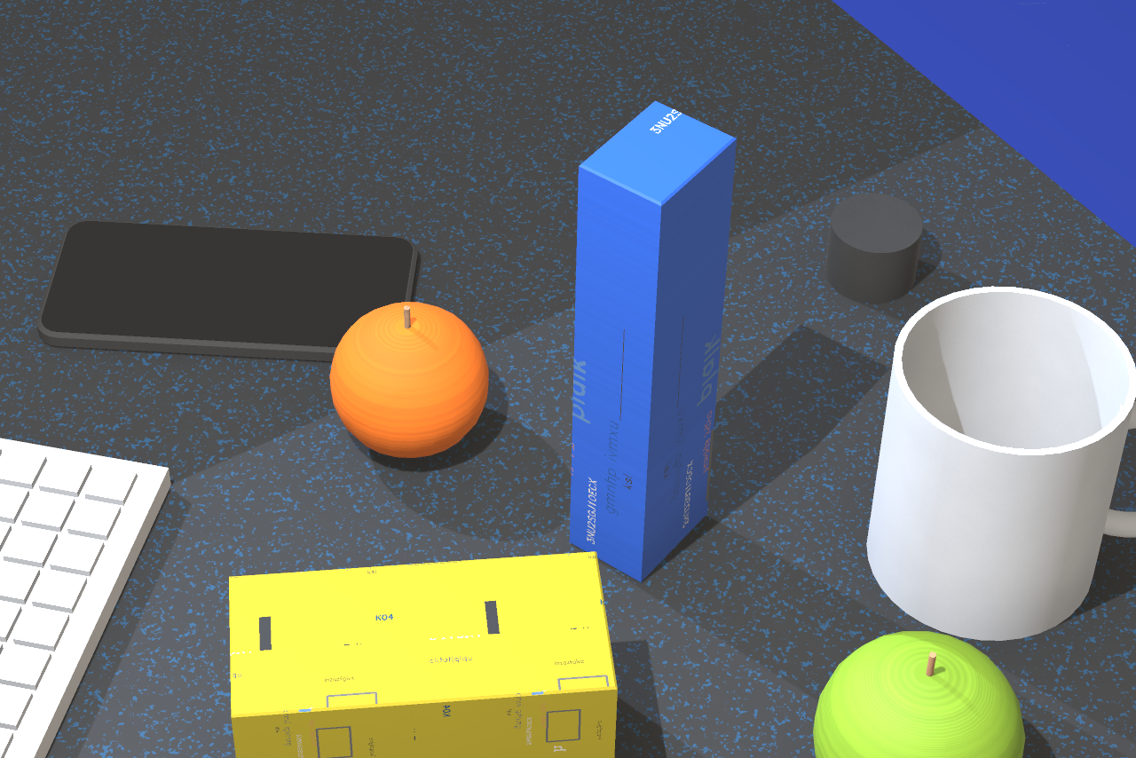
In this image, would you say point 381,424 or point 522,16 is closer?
point 381,424

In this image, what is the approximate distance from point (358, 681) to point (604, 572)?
161mm

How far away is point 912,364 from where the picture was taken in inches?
38.69

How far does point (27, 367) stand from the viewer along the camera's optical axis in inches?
42.78

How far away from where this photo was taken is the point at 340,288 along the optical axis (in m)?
1.11

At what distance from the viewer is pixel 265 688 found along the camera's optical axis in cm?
87.3

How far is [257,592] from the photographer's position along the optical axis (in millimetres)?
904

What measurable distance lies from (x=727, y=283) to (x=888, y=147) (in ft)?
0.41

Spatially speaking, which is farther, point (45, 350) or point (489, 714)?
point (45, 350)

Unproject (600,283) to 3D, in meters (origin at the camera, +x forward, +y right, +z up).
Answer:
(0.915, 0.012, 0.034)

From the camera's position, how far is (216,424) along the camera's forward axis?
1.06 meters

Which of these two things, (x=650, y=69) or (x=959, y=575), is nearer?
(x=959, y=575)

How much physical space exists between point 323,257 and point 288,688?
0.30m

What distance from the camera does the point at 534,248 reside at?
3.761 feet

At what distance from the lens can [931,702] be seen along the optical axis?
88.1 cm

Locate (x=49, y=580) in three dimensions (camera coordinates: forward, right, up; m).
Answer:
(0.980, -0.197, -0.076)

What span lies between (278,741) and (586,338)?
18.4cm
